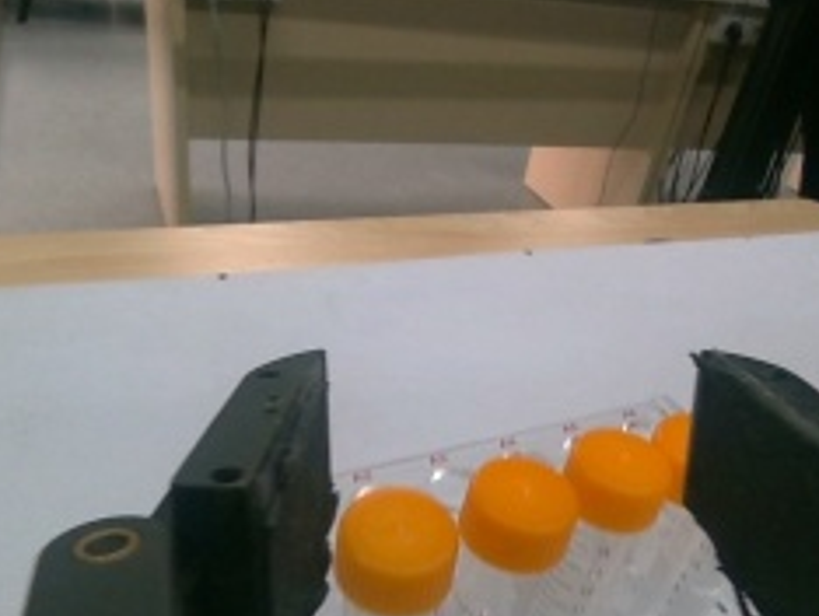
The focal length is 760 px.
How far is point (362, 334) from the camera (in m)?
0.40
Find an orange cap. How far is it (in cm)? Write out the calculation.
Location: (393, 530)
Opposite edges: (397, 488), (397, 614)
Size in pixels = 614 - 488 = 126 px
True size ≈ 2.1 cm
Distance from the camera = focal length · true size / size in pixels = 760 · 2.1 / 126 = 12.7 cm
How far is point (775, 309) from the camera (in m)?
0.49
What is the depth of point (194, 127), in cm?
149.8
